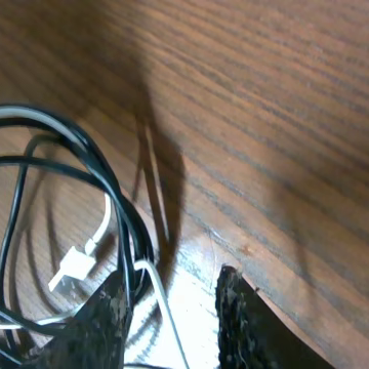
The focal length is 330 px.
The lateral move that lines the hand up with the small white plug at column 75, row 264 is 5.2 cm to the left.
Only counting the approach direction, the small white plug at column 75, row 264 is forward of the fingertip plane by 8.1 cm.
